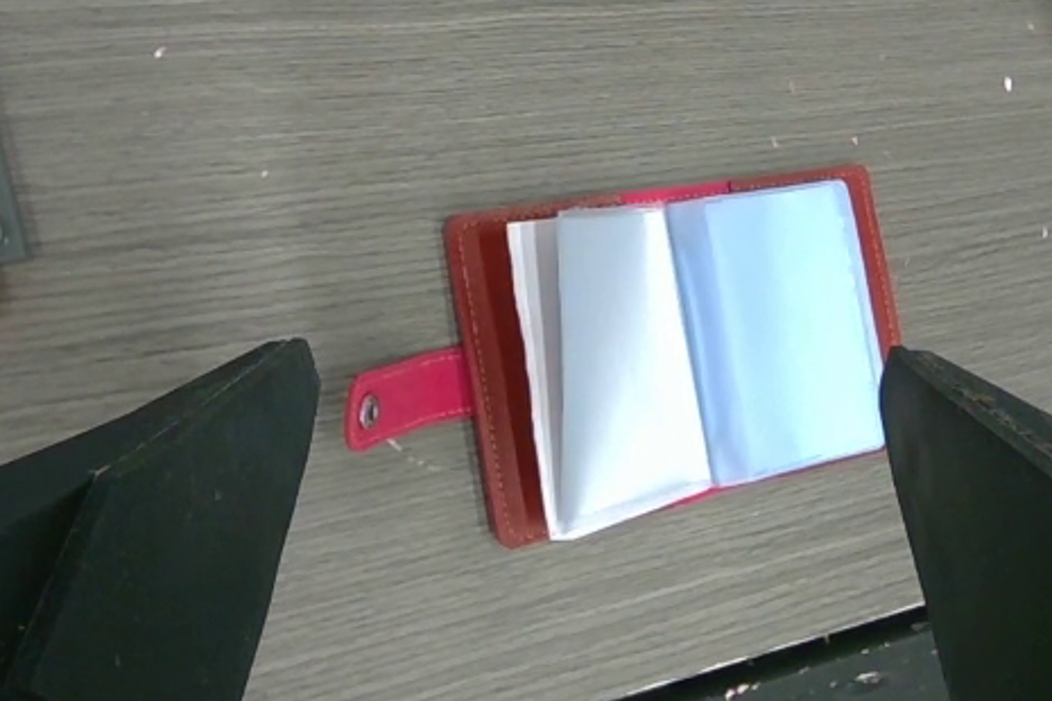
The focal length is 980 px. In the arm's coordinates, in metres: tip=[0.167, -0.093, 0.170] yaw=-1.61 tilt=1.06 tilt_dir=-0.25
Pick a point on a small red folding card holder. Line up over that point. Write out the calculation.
Small red folding card holder: at (449, 385)
Going straight down, the gripper lands at: (415, 373)
Gap right in the picture: about 0.011 m
Gap up in the picture: about -0.004 m
Picture right, in the arm's axes = (cos(yaw), sin(yaw)) = (cos(-1.61), sin(-1.61)) = (-0.039, -0.999)
Picture up, in the arm's axes = (-sin(yaw), cos(yaw)) = (0.999, -0.039)
Move = gap right * picture right + gap up * picture up = 0.011 * (-0.039, -0.999) + (-0.004) * (0.999, -0.039) = (-0.004, -0.011) m
Target = tip + move = (0.167, -0.093) + (-0.004, -0.011) = (0.163, -0.104) m
Length of the move = sqrt((-0.004)^2 + (-0.011)^2) = 0.012 m
Lined up to begin with (within 0.02 m)? 0.012 < 0.02, so yes
